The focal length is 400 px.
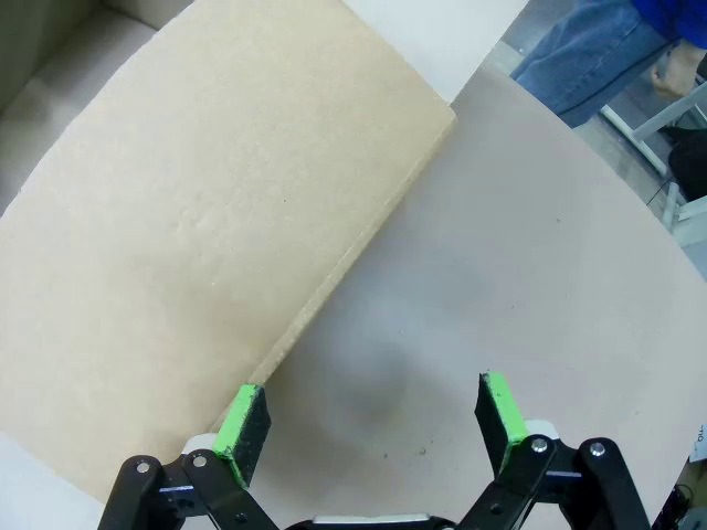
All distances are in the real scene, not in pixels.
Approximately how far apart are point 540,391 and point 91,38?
0.489 meters

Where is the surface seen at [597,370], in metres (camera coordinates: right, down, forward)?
(0.197, 0.079, 0.278)

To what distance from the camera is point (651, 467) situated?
0.271 metres

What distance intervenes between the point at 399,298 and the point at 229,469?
7.47 inches

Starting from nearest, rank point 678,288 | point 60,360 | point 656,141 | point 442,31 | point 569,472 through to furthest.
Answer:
point 569,472 < point 60,360 < point 442,31 < point 678,288 < point 656,141

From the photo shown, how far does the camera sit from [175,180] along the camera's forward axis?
130 millimetres

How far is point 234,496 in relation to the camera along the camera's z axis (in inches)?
3.13

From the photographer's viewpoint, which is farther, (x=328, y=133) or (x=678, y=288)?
(x=678, y=288)

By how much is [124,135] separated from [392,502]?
26.3cm

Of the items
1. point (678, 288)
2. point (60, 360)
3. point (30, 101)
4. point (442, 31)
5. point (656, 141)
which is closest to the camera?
point (60, 360)

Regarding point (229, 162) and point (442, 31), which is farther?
point (442, 31)

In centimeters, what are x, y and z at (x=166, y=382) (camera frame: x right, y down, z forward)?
(-6.9, 4.0, 13.2)

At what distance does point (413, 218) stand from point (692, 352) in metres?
0.323

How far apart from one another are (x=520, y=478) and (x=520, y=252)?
0.753 ft

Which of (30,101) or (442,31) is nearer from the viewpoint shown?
(442,31)

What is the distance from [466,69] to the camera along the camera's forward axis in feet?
0.599

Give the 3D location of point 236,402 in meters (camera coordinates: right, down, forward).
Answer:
(-0.038, 0.042, 0.120)

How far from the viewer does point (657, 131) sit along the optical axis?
1429mm

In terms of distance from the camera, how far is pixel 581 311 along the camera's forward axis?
28.3cm

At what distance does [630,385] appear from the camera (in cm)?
28.0

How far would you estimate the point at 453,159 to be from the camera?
28.9 centimetres

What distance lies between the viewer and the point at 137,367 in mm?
128

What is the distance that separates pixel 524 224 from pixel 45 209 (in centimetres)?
29.9
